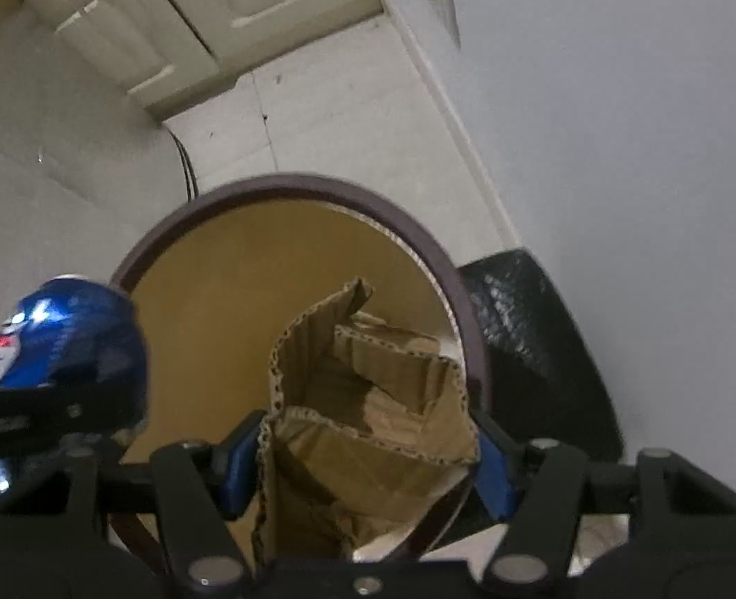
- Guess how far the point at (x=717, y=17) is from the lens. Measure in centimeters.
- The camera is 14 centimeters from the point at (x=717, y=17).
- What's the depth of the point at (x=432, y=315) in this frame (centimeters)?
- Its depth is about 28 centimeters.
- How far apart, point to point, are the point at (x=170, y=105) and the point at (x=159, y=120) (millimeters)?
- Best guess: 39 millimeters.
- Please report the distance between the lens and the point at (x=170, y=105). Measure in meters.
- 0.99 meters from the camera.
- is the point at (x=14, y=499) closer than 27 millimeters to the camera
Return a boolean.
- False
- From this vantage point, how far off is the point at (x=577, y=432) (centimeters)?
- 47 centimeters.
